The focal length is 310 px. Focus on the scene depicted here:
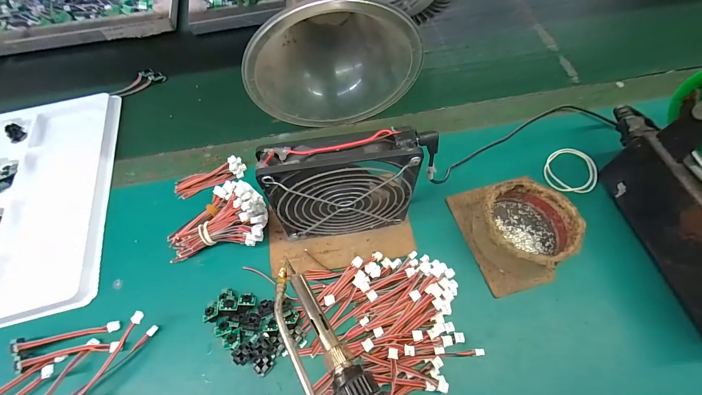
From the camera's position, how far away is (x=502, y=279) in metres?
0.287

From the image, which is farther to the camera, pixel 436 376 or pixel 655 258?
pixel 655 258

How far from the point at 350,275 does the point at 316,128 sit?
199mm

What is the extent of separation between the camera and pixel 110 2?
0.496 meters

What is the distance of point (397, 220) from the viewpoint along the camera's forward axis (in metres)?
0.312

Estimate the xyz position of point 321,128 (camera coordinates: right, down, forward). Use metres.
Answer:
(-0.038, -0.088, 0.388)

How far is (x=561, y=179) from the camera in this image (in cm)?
34.4

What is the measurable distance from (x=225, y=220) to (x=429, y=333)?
21.1 centimetres

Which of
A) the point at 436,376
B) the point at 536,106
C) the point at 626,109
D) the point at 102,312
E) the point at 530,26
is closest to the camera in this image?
the point at 436,376

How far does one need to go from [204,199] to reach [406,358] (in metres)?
0.269

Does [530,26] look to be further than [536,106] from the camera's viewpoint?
Yes

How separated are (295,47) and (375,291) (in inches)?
10.91

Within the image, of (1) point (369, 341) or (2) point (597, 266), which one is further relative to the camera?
(2) point (597, 266)

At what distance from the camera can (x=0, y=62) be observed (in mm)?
477

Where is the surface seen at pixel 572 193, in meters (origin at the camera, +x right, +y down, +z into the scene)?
(0.242, -0.004, 0.332)

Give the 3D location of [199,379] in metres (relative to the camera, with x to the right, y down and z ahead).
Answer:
(-0.128, 0.153, 0.257)

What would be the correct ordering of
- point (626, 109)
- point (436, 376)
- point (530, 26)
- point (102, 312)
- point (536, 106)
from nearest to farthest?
point (436, 376)
point (102, 312)
point (626, 109)
point (536, 106)
point (530, 26)

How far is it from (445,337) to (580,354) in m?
0.116

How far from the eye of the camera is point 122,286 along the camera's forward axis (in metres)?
0.296

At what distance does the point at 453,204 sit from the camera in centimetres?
32.7

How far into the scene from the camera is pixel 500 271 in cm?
28.9

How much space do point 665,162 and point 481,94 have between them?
212mm

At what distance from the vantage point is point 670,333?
0.263 metres
